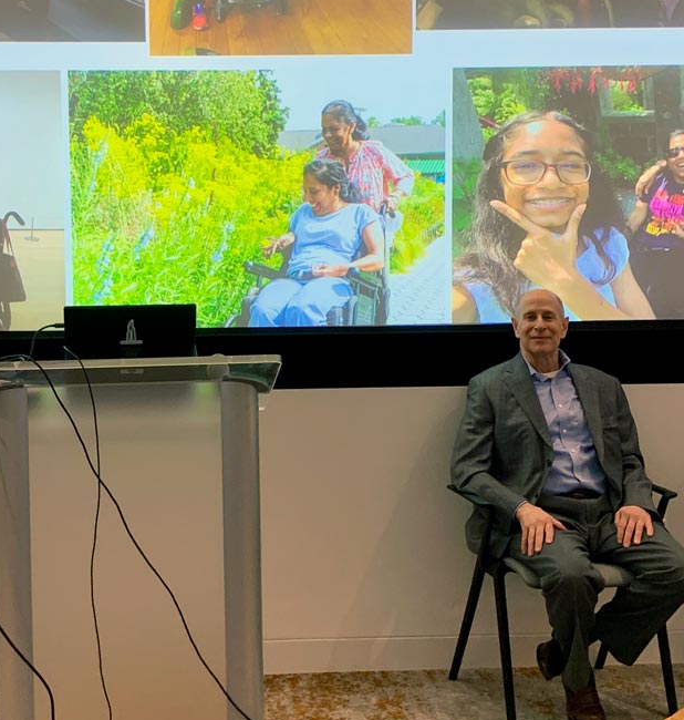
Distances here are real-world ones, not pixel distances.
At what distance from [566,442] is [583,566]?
43 centimetres

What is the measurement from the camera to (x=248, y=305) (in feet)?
12.6

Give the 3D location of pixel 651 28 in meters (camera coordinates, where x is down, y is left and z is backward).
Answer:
(-1.07, -0.99, -3.93)

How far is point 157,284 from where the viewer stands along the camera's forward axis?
3.80 metres

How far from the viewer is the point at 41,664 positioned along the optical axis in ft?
7.94

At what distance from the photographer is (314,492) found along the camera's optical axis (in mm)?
3881

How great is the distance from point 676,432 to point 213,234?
1.63 metres

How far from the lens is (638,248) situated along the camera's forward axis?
3.98 m

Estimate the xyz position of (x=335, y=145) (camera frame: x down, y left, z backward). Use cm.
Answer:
(-68, 2, -383)

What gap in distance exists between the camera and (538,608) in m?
4.00

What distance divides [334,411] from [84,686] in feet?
5.23

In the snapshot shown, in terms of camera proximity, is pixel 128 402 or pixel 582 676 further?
pixel 582 676

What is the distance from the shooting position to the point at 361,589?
3931 mm

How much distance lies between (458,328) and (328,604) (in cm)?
98

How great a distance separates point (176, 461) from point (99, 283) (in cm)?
146

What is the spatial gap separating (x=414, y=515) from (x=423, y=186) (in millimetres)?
1059

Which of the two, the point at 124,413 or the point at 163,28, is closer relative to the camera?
the point at 124,413

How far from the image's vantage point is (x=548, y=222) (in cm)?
393

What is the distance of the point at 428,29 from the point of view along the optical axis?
3.84 metres

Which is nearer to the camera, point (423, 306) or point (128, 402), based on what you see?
point (128, 402)

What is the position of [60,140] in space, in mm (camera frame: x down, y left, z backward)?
(-692, 887, -3720)
